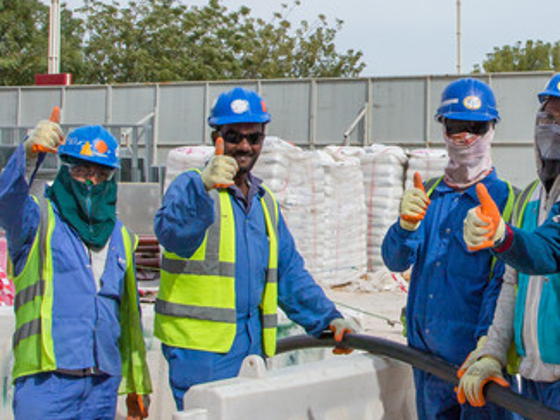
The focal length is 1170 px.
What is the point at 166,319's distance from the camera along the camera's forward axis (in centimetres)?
552

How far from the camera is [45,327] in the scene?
5.44 m

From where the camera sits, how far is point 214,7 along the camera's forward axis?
153 feet

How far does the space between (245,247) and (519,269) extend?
1.61m

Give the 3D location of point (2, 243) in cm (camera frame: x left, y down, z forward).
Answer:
(311, 39, 1371)

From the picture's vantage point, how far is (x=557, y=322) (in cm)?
448

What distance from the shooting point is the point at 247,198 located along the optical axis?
5.74m

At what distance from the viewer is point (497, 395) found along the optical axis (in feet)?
15.0

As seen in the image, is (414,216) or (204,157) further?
(204,157)

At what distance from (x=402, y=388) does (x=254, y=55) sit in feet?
139

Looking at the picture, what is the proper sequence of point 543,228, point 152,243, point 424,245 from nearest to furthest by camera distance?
point 543,228, point 424,245, point 152,243

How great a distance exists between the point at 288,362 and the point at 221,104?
236 centimetres

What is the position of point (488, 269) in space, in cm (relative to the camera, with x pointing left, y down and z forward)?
(-93, 26, 517)

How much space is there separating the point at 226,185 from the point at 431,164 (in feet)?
52.6

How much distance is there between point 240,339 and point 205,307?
251 millimetres

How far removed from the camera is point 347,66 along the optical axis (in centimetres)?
4976

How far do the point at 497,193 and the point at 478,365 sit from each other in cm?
96

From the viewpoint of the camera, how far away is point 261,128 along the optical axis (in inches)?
229

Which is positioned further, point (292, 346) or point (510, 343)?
point (292, 346)

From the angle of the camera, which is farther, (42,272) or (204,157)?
(204,157)

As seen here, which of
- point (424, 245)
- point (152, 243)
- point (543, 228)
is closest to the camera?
point (543, 228)

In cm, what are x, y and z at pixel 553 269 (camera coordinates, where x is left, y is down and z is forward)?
(-105, 23, 440)

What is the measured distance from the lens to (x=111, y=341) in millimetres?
5599
